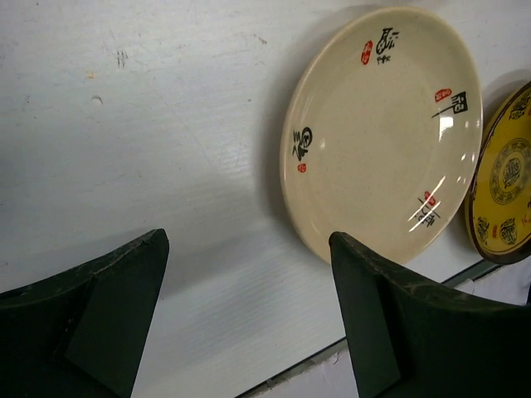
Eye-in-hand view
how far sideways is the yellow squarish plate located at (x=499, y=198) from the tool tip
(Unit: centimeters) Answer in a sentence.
The side-to-side move that centers the gripper on the yellow squarish plate located at (x=499, y=198) is 20.4 centimeters right.

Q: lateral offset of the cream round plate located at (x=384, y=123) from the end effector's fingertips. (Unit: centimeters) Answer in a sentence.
Lining my fingers up with the cream round plate located at (x=384, y=123) takes a sideways move of 8.2 centimeters right.

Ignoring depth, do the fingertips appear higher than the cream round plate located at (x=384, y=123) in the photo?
No.

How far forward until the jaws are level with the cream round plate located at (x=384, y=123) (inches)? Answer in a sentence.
In the gripper's forward direction, the gap from the tips to the cream round plate located at (x=384, y=123) measures 3.2 inches.

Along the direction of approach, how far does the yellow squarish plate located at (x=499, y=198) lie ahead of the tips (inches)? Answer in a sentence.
Along where the gripper points, the separation between its tips and the yellow squarish plate located at (x=499, y=198) is 3.6 inches.

